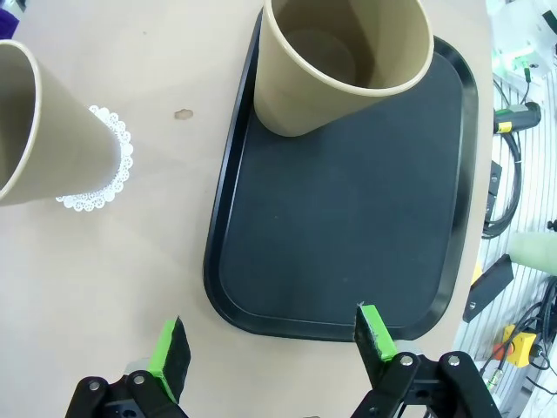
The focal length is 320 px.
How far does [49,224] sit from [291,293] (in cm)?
24.0

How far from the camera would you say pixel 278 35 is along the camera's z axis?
0.114m

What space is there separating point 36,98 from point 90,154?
8.3 centimetres

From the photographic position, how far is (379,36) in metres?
0.169

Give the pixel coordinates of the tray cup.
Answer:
[339,65]

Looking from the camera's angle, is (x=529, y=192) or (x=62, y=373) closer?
(x=62, y=373)

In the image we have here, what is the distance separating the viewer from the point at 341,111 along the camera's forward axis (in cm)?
15.8

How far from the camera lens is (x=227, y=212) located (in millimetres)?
269

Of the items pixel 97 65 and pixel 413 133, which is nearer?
pixel 97 65

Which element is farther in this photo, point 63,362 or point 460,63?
point 460,63

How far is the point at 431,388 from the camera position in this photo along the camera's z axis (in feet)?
0.291

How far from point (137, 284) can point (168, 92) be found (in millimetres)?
174

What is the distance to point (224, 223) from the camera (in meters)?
0.269

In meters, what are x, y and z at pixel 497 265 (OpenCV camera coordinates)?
(0.427, 0.101, 0.499)

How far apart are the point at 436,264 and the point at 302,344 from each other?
0.549 ft

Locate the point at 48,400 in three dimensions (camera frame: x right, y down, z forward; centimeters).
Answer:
(-25.9, 21.4, 24.4)

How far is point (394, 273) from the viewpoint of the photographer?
0.302 m

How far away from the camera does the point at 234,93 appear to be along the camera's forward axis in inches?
10.59
